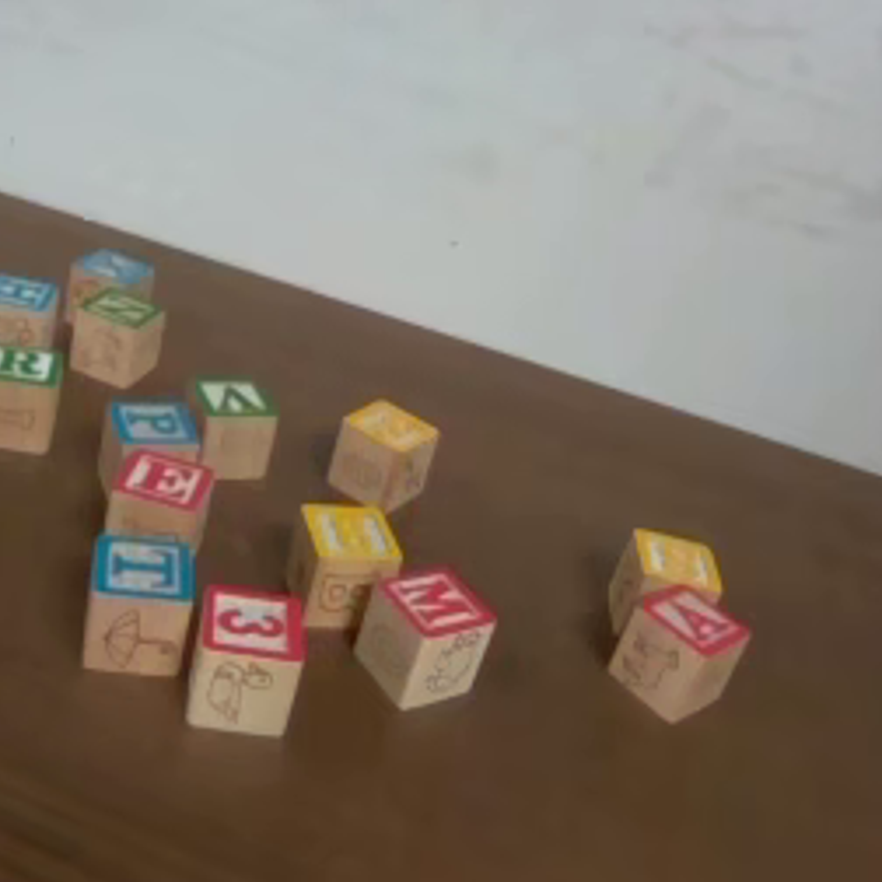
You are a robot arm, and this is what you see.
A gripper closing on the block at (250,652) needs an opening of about 2.9 cm.
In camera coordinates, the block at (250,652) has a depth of 32.8 cm.
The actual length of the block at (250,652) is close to 4.1 cm.
